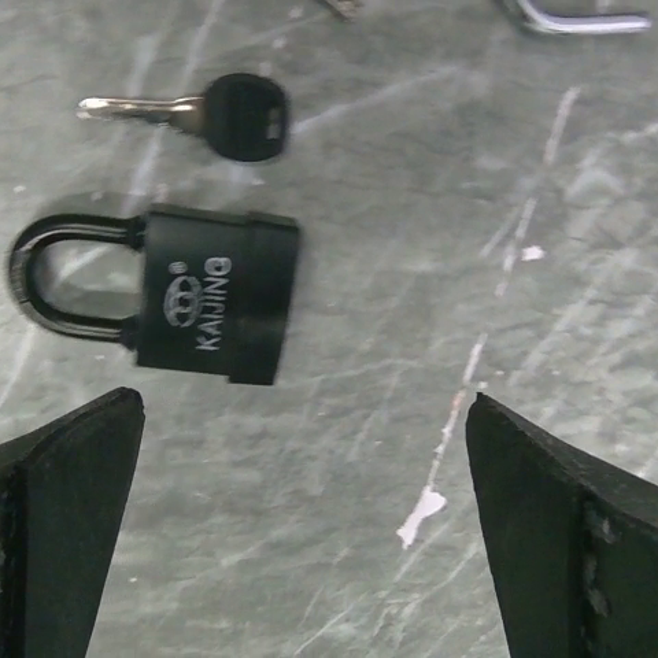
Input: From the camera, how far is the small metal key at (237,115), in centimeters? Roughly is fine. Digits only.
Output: 19
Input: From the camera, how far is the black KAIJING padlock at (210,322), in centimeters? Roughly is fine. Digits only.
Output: 19
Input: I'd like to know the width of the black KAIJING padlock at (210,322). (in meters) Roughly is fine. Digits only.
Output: 0.05
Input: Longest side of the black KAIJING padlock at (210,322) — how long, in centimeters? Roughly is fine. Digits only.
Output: 9
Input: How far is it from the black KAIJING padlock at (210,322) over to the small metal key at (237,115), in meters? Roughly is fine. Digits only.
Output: 0.07
